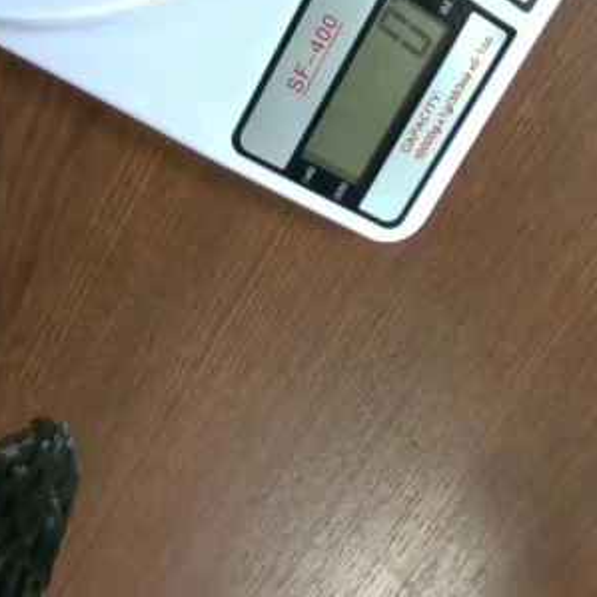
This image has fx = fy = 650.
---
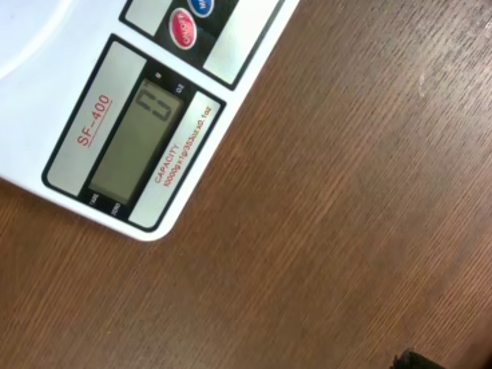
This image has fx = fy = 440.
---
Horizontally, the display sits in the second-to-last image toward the right.
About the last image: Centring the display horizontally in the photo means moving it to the right.
